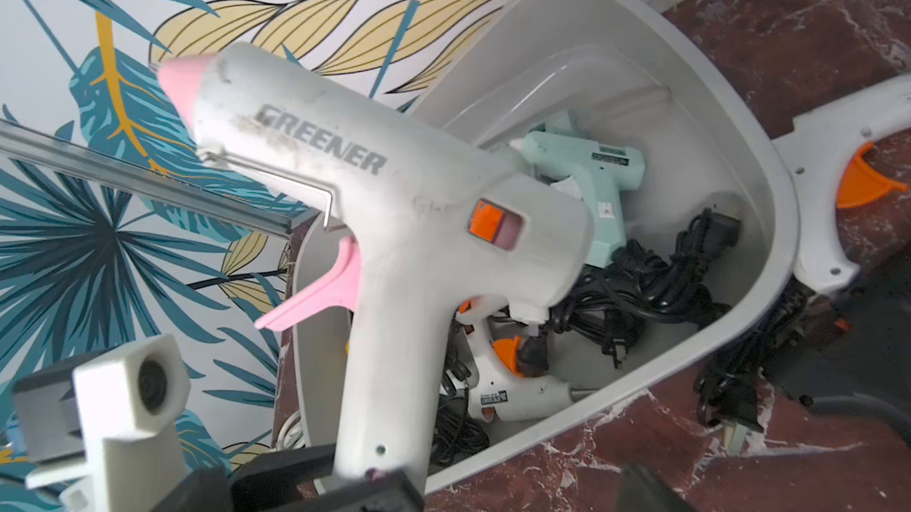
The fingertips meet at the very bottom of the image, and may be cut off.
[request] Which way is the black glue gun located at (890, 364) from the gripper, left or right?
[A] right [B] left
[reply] A
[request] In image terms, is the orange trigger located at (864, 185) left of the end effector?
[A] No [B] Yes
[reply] A
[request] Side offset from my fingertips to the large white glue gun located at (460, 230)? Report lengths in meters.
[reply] Right by 0.013 meters
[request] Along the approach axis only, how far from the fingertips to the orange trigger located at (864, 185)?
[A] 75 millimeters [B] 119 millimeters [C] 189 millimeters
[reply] C
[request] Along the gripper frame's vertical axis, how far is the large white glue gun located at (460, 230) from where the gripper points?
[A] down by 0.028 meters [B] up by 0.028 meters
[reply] B
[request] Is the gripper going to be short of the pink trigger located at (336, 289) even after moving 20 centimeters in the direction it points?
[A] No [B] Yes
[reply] A
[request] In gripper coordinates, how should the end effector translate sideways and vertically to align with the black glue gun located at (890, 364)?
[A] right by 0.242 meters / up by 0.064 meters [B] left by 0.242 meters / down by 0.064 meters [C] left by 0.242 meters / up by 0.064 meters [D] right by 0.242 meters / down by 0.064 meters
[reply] D
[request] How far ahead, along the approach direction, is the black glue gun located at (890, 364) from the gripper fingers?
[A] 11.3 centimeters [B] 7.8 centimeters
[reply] A
